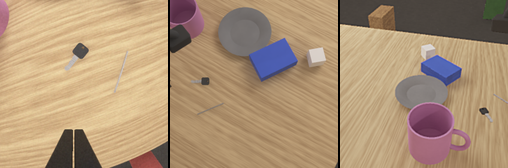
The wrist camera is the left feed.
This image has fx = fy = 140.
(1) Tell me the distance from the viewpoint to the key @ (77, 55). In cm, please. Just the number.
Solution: 21
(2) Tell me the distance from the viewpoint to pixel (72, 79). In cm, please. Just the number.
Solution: 22
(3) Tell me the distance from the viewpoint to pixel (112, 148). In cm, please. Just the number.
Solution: 27
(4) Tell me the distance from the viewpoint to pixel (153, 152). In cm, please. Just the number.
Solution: 140
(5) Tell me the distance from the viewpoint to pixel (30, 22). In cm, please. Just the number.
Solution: 20
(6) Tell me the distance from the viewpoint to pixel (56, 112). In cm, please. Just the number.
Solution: 24
